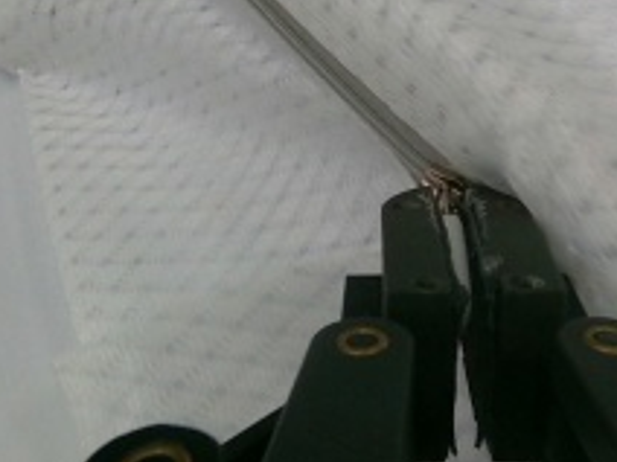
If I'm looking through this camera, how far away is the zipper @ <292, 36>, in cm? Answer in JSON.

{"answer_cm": 12.9}

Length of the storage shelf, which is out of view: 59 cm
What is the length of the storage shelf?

59 cm

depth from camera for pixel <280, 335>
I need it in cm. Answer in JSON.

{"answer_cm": 11.5}

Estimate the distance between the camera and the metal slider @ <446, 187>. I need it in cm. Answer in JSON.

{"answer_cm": 10.0}

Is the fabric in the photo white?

Yes, the fabric is white.

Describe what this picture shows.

A dark gripper's two fingers are holding a small metallic piece at the end of a thin grey strip, which looks like a zipper, on white textured fabric.

